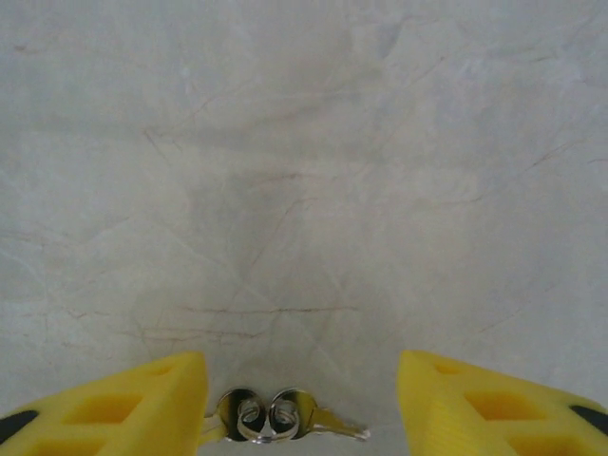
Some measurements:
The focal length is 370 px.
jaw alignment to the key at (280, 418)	left by 6 millimetres, then down by 19 millimetres
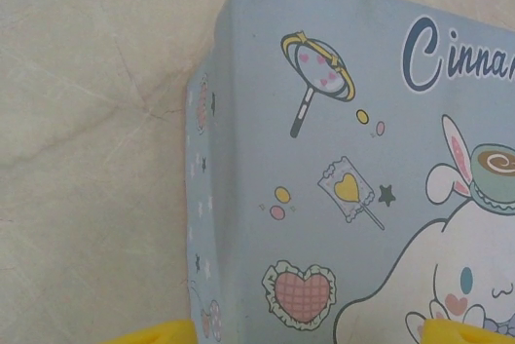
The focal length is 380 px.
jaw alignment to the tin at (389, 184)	right by 22 millimetres, then up by 29 millimetres
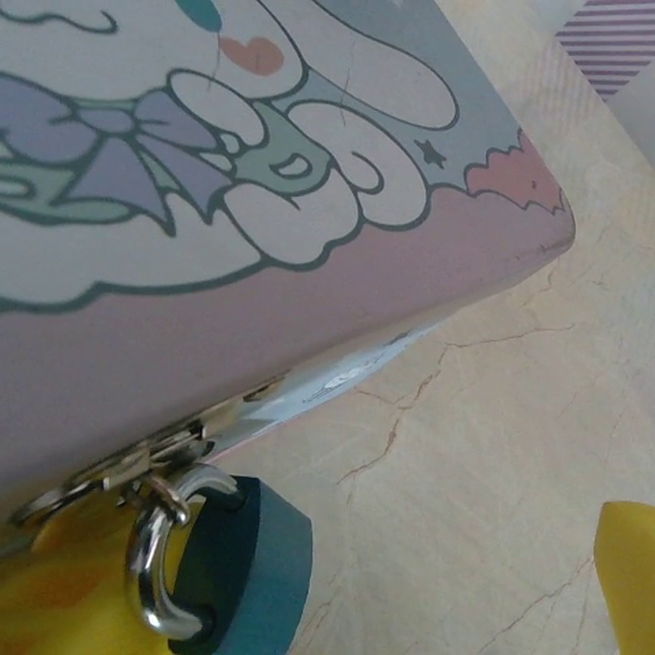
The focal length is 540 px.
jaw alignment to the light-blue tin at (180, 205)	left by 23 millimetres, then up by 60 millimetres
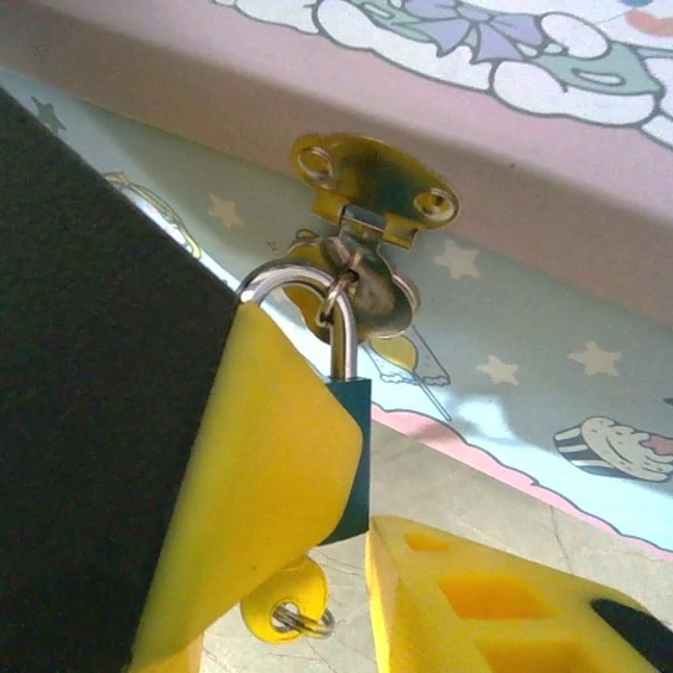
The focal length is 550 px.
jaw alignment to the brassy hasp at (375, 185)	right by 12 millimetres, then up by 58 millimetres
